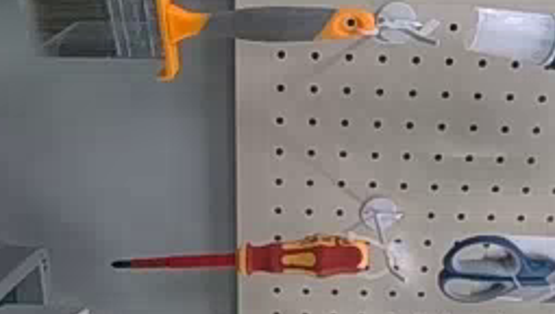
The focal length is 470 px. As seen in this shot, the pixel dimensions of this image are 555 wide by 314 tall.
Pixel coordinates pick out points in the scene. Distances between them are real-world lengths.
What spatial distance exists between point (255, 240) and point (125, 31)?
0.230m

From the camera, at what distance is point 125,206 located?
1.600 ft

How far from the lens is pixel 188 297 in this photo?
0.519 metres

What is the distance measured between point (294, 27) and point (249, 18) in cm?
3.0

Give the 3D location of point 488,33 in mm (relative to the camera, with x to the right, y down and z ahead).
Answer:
(139, -81, 297)

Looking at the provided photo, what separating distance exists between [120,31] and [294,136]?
0.559 feet

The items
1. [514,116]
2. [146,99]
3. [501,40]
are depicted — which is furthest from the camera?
[146,99]

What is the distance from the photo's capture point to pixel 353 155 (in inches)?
16.78

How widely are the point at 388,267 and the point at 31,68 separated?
15.10 inches

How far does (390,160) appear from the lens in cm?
42.5

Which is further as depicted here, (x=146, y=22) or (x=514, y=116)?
(x=514, y=116)

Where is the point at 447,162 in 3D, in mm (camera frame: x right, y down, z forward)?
(155, 5, 421)

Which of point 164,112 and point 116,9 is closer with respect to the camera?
point 116,9

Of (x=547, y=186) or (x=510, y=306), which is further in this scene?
(x=510, y=306)

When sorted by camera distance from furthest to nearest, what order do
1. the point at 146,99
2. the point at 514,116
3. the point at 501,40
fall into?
the point at 146,99 → the point at 514,116 → the point at 501,40

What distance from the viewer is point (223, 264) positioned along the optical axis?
37.7 cm

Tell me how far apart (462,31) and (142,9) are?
0.832ft

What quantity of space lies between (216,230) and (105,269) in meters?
0.128

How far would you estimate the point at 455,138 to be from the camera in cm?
41.3

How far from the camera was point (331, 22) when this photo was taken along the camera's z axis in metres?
0.310

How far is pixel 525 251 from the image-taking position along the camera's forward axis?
0.351 meters

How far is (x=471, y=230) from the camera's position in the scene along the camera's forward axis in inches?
17.37

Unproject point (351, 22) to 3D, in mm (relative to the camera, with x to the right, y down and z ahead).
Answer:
(51, -92, 317)
